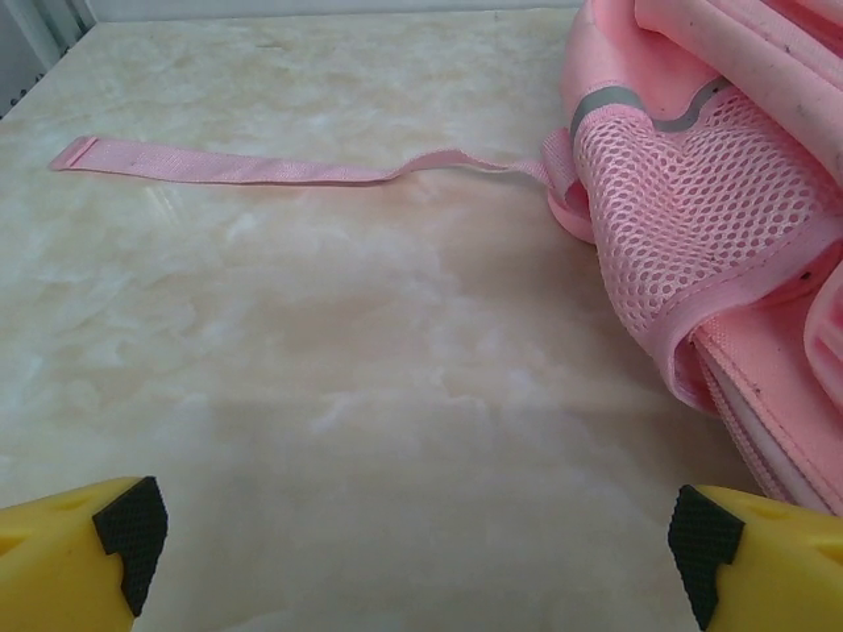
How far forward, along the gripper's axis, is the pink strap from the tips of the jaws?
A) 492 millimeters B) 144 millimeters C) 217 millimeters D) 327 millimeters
C
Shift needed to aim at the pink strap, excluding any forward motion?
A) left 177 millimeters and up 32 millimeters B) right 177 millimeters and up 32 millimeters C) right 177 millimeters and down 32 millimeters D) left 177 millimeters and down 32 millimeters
A
